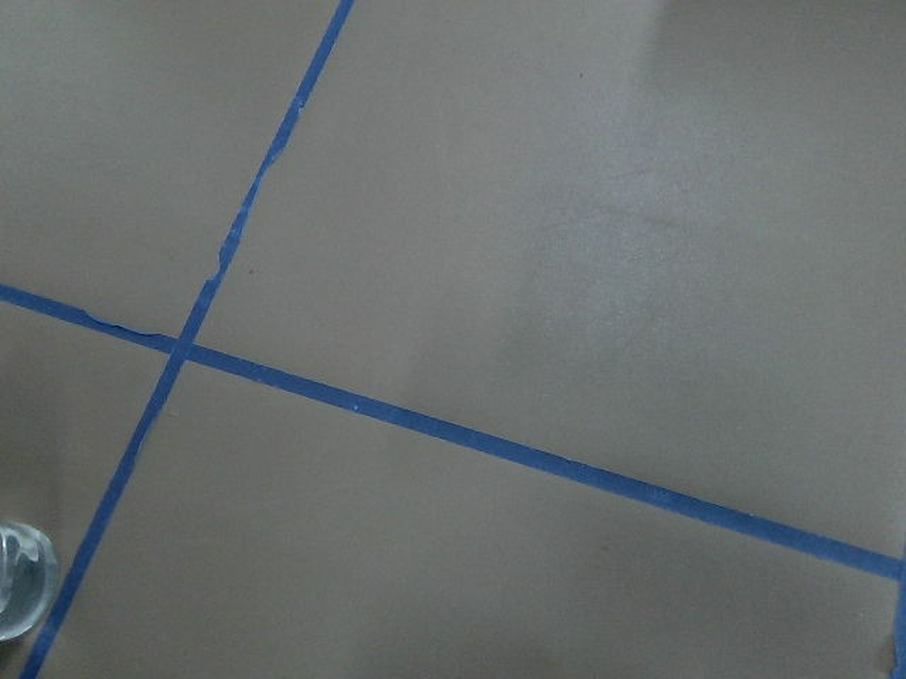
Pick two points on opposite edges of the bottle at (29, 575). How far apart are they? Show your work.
Physical span: about 5.2 cm
Opposite edges: (29, 526), (29, 628)
Span in the image = 628 - 526 = 102 px
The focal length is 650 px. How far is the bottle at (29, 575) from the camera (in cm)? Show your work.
Depth = focal length * physical span / span in the image = 650 * 5.2 / 102 = 33.1 cm
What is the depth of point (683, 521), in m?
0.329
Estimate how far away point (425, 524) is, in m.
0.341
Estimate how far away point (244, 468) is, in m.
0.360
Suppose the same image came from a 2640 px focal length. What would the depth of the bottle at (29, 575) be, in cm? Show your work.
Depth = focal length * physical span / span in the image = 2640 * 5.2 / 102 = 134.6 cm
